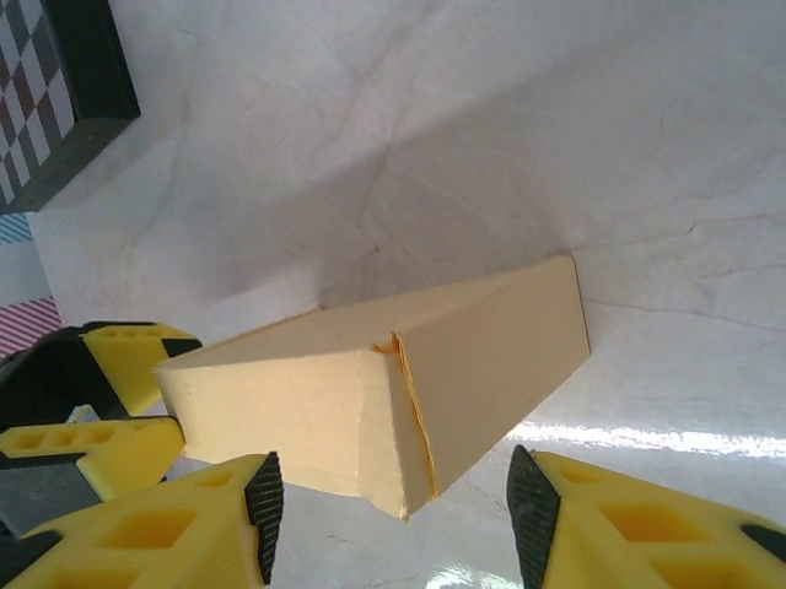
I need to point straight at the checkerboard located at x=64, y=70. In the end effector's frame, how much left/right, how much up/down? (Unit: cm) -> Left by 23.8 centimeters and up by 6.6 centimeters
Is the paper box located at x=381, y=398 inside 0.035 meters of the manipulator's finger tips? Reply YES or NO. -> YES
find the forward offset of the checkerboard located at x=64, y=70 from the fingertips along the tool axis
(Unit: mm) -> 315 millimeters
